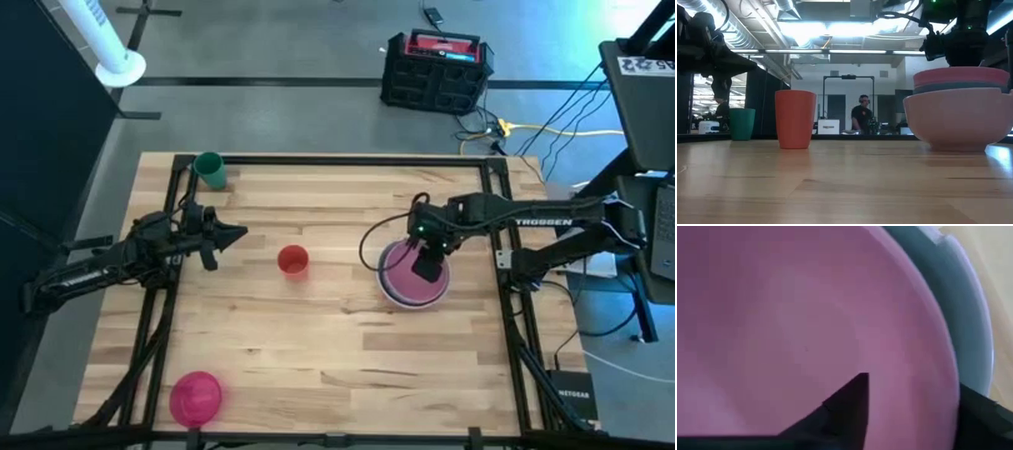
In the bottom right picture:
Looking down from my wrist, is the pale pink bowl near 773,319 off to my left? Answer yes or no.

yes

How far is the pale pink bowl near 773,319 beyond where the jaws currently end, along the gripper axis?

40 mm more.

